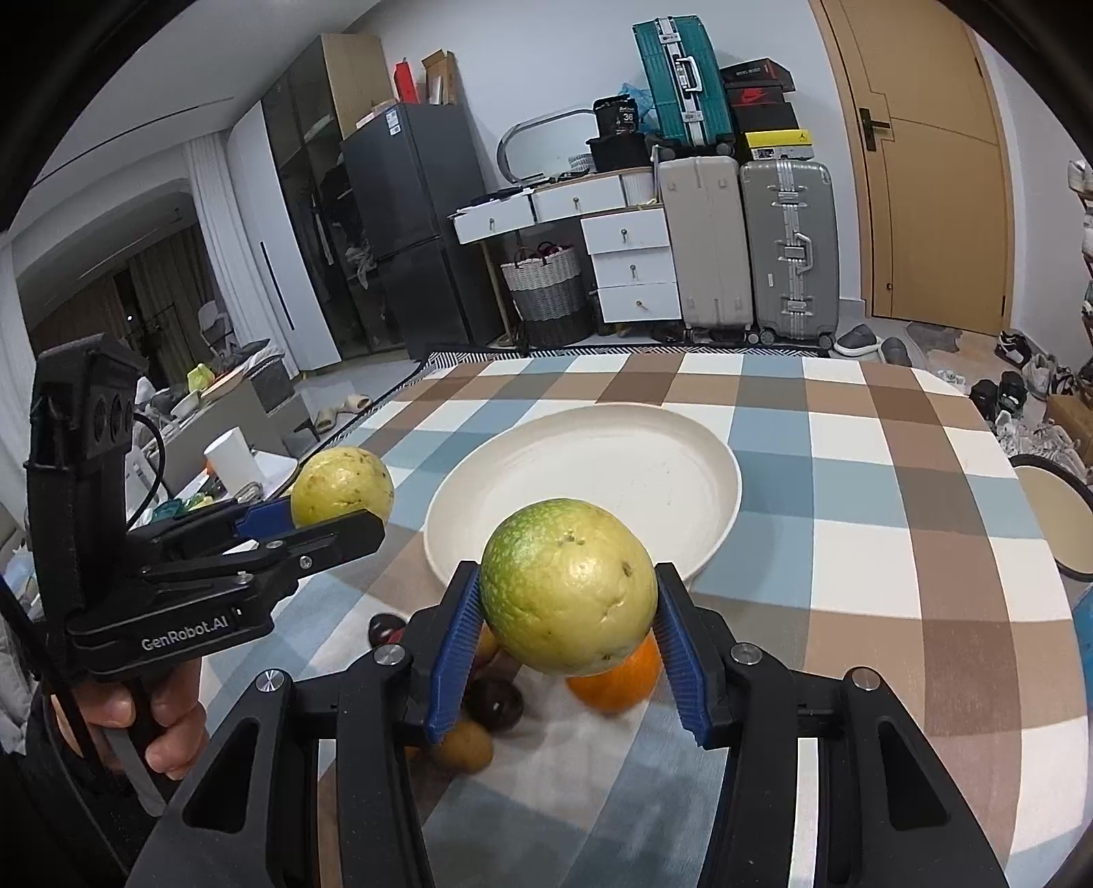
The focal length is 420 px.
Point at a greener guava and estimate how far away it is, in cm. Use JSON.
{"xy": [568, 588], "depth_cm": 8.9}
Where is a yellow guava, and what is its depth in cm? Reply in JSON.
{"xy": [342, 486], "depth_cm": 15.9}
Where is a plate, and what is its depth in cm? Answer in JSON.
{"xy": [636, 465], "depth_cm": 29.0}
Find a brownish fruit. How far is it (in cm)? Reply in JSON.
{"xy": [465, 748], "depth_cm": 13.8}
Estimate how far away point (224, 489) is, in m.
0.65
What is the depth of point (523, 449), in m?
0.32
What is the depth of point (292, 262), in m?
2.06
